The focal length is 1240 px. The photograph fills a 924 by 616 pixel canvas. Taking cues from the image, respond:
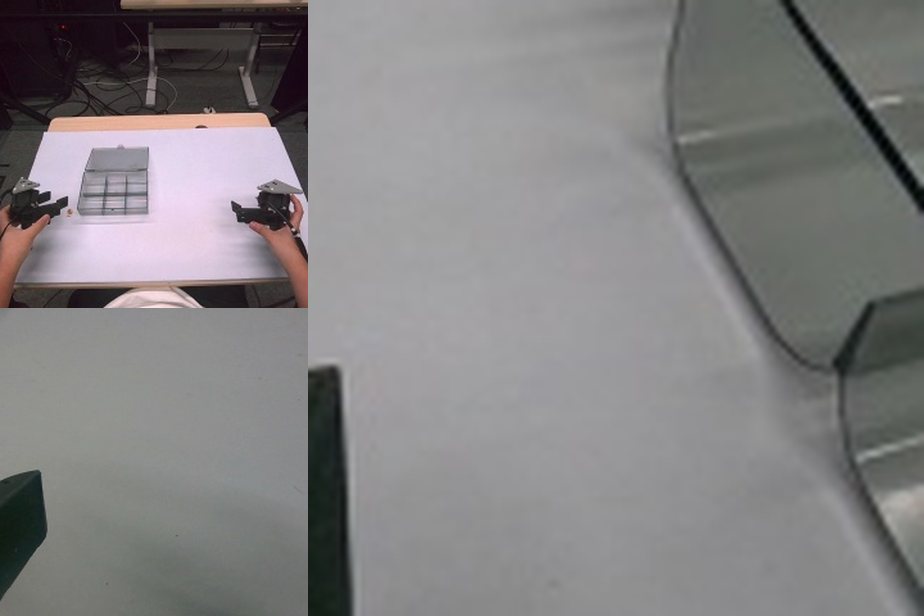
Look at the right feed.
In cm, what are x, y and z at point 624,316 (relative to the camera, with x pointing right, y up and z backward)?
(0.1, -0.2, -18.7)

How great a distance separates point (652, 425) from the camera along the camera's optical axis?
0.576 ft

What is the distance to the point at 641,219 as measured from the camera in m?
0.20

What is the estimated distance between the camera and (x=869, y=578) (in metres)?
0.17

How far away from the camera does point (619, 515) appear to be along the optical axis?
0.544 feet

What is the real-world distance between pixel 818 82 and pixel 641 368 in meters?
0.05

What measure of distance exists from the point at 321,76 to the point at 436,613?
0.10m

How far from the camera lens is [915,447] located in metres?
0.17

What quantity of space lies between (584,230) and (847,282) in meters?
0.05

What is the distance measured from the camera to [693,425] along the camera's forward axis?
17.7 cm

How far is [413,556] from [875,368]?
0.07 metres

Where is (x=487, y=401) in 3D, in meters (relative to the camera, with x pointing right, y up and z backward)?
(-0.018, -0.013, -0.173)

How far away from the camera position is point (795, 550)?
167 mm

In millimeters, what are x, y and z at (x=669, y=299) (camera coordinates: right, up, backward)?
(8, 1, -190)

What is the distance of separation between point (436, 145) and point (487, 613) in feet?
0.27

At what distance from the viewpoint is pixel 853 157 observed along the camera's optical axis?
0.15 m

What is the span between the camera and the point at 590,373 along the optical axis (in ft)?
0.59
